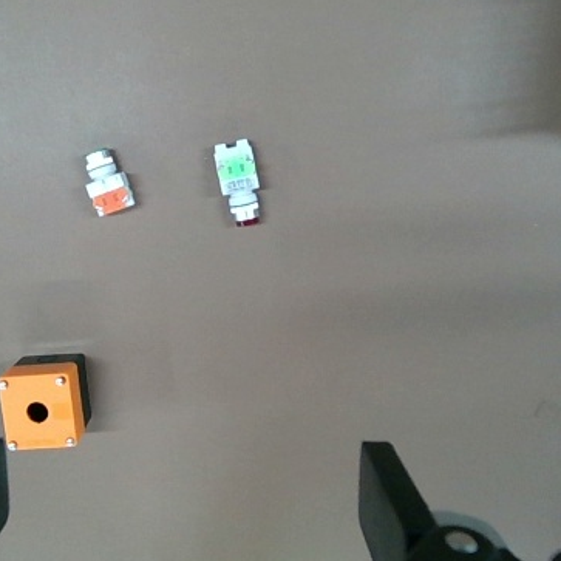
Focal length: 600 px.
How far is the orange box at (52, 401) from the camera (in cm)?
59.3
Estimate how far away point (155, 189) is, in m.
0.61
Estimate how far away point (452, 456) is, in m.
0.65
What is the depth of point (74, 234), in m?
0.62
